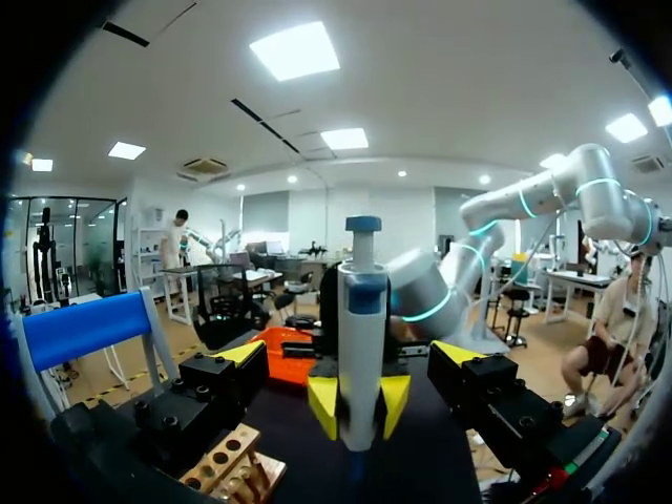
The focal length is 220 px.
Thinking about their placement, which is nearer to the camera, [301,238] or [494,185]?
[494,185]

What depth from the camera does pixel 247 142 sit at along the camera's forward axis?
107.71 inches

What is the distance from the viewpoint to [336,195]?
17.652 feet

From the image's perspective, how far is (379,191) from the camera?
5.160m

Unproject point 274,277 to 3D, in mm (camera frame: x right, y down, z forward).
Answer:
(-794, 171, 2377)

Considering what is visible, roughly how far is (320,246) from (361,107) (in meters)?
3.391

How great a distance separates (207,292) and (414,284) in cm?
165.1

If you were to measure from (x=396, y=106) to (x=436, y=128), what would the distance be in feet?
2.442

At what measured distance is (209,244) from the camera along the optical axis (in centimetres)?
246.1

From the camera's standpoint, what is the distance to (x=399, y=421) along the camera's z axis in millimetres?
349

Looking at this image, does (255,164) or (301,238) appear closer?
(255,164)

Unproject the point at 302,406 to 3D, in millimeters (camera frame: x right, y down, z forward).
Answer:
(-92, 307, 396)

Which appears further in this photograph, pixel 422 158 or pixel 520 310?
pixel 422 158

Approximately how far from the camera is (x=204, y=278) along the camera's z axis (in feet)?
4.796

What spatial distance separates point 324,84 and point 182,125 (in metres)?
1.834

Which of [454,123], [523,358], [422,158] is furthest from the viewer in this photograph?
[422,158]

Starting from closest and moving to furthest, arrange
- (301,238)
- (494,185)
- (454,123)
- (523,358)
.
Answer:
(523,358) < (454,123) < (494,185) < (301,238)

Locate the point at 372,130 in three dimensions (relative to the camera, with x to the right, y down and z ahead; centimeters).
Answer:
(35.0, -178.7, 263.7)

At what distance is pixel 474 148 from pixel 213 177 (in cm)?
510.0

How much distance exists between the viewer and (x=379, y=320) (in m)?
0.101

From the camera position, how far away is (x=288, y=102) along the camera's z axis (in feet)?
6.197

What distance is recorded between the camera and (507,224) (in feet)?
15.087

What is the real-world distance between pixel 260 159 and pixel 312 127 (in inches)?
57.16
